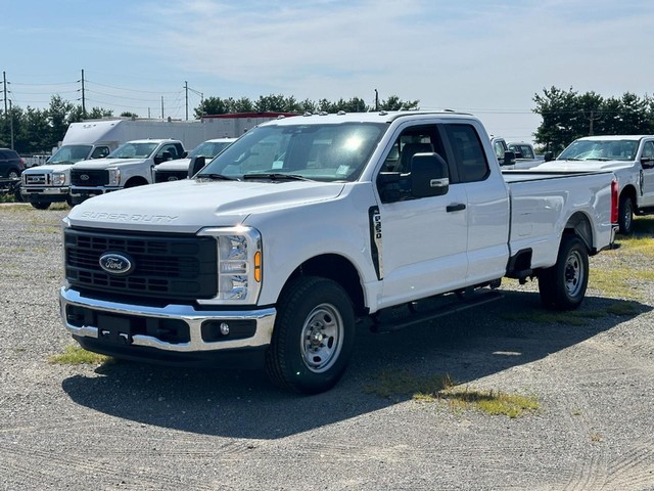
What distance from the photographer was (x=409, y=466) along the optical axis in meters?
5.37

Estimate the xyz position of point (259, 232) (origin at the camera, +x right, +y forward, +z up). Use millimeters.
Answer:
(-460, 6293, 86)

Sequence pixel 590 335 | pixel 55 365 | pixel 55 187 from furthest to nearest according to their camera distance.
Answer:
1. pixel 55 187
2. pixel 590 335
3. pixel 55 365

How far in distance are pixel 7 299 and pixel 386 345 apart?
4791 mm

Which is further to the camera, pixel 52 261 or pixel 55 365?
pixel 52 261

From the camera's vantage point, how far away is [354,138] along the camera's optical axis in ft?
25.5

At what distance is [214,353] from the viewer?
6324 millimetres

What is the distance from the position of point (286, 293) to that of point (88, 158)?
2224 centimetres

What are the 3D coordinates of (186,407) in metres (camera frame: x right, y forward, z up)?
(-0.99, 6.54, -1.14)

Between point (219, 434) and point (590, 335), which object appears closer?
point (219, 434)

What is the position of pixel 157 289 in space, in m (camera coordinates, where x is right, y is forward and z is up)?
(-1.17, 6.45, -0.31)

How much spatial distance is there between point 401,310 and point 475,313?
33.1 inches

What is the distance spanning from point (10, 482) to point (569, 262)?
22.8ft

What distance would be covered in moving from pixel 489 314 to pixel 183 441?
204 inches

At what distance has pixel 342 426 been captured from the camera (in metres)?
6.12

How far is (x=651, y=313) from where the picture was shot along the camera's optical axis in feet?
33.7

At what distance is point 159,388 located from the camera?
7039 mm

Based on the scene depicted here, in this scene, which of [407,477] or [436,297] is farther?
[436,297]

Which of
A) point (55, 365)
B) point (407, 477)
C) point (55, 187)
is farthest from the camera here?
point (55, 187)

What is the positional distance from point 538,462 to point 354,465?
3.57ft

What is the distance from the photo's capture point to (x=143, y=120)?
31.9m

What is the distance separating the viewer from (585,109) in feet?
189

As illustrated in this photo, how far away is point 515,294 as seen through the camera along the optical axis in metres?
11.5
